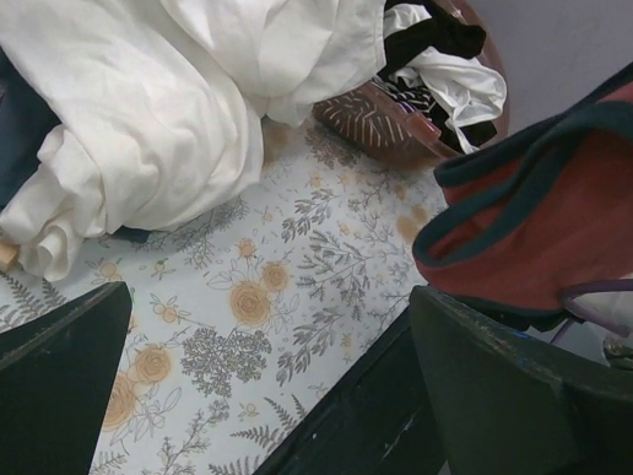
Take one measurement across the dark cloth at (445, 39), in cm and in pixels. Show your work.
Real size ≈ 10.8 cm
Edges: (394, 33), (484, 44)
Size in pixels = √((484 − 394)² + (44 − 33)²) = 91 px
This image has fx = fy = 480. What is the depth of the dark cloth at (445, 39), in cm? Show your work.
Depth = focal length × real size / size in pixels = 480 × 10.8 / 91 = 57.0 cm
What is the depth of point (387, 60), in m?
0.594
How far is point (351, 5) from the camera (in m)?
0.434
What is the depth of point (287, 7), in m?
0.429
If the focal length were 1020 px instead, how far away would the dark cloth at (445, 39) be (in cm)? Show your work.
Depth = focal length × real size / size in pixels = 1020 × 10.8 / 91 = 121.1 cm
